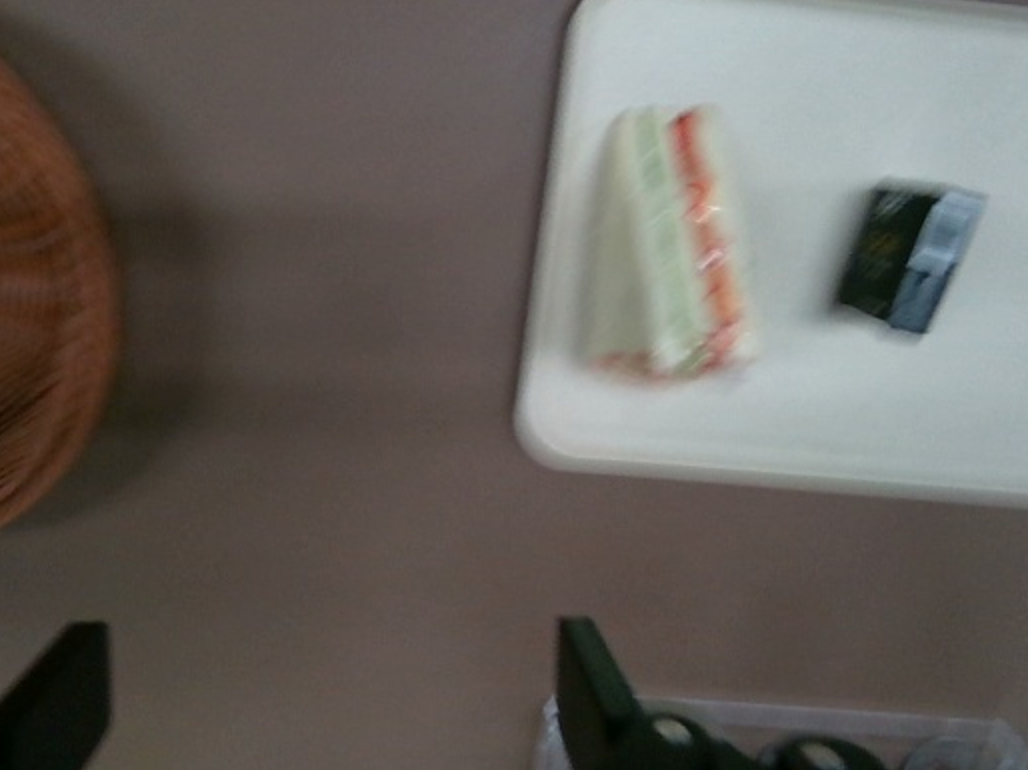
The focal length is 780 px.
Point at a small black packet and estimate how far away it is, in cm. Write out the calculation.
Location: (909, 257)
Opposite edges: (882, 321), (931, 187)
Size in the image = √((931 - 882)² + (321 - 187)²) = 143 px
Physical size ≈ 6.8 cm
Distance = focal length × physical size / size in the image = 780 × 6.8 / 143 = 37.1 cm
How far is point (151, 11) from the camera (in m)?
0.39
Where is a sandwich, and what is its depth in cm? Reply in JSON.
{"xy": [679, 245], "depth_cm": 35.7}
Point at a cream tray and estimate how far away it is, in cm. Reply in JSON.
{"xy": [797, 71], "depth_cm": 40.4}
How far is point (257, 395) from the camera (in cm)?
44.1
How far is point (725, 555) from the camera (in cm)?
47.4
